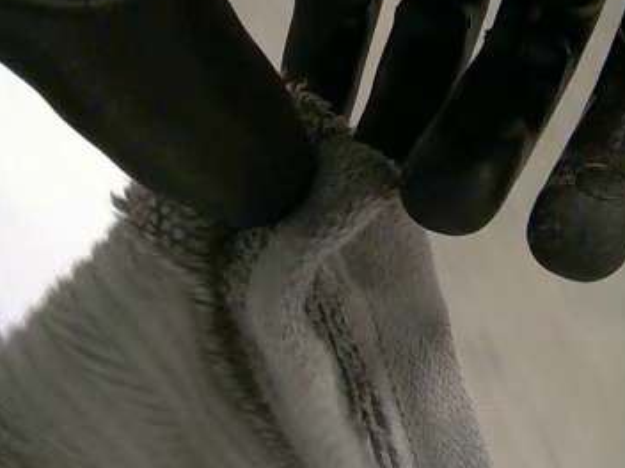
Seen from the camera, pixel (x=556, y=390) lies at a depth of 557mm.
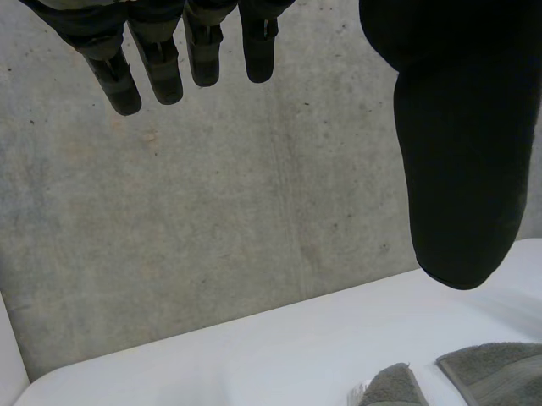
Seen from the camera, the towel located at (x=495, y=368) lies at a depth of 403mm.
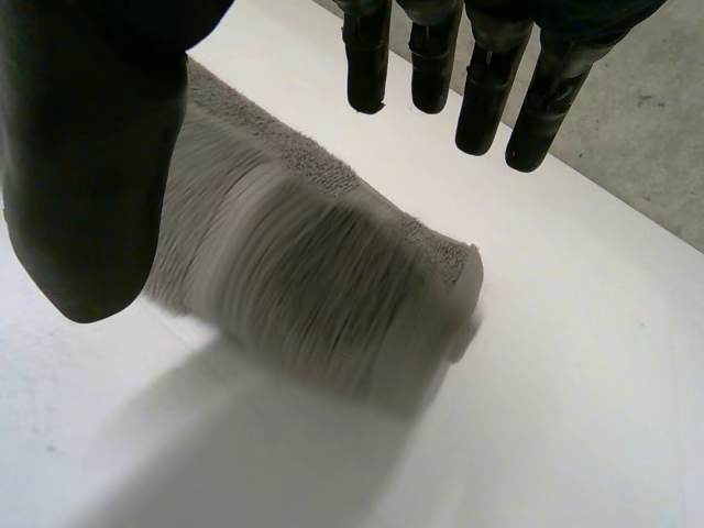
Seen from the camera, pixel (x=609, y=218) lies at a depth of 515mm.
